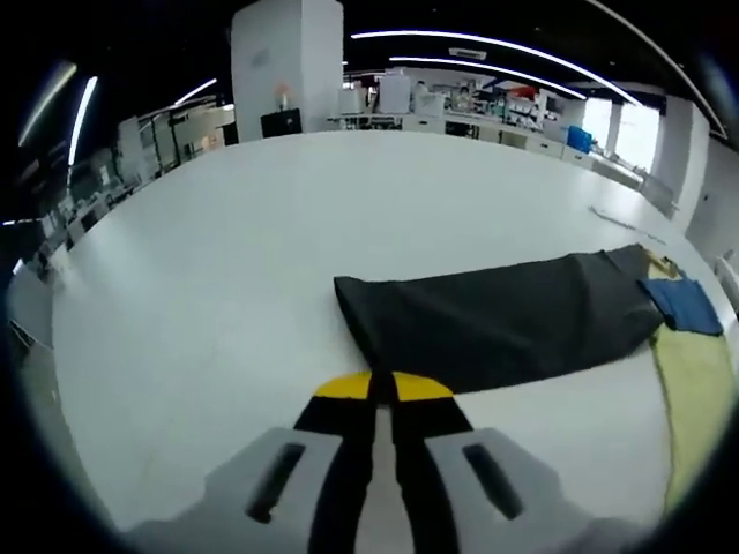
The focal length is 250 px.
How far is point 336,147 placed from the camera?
2.065ft

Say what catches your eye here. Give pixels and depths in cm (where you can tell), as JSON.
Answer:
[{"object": "blue cloth", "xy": [682, 302]}, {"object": "yellow cloth", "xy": [696, 397]}, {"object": "dark garment", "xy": [498, 319], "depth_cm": 15.7}]

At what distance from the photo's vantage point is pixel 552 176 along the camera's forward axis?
49.3 cm

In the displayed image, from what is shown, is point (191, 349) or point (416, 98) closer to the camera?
point (191, 349)

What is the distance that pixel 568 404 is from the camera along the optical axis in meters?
0.100

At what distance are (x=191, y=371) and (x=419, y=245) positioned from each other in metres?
0.223

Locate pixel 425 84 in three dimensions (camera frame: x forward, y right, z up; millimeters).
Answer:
(5007, 1215, 4957)

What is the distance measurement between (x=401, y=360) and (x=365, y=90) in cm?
265.9

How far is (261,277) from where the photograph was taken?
199 mm

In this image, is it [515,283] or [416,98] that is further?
[416,98]

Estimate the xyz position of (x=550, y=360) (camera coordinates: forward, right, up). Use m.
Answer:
(0.127, 0.115, -0.060)

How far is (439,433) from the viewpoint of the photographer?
6.4cm

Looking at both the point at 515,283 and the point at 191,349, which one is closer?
the point at 191,349

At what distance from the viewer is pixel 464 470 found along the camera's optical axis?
44mm

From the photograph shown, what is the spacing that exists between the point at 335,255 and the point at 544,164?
29.83 inches

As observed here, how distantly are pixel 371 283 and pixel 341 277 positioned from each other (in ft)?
0.078

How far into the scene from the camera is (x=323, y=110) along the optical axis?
2.179m

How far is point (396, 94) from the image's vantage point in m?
1.805
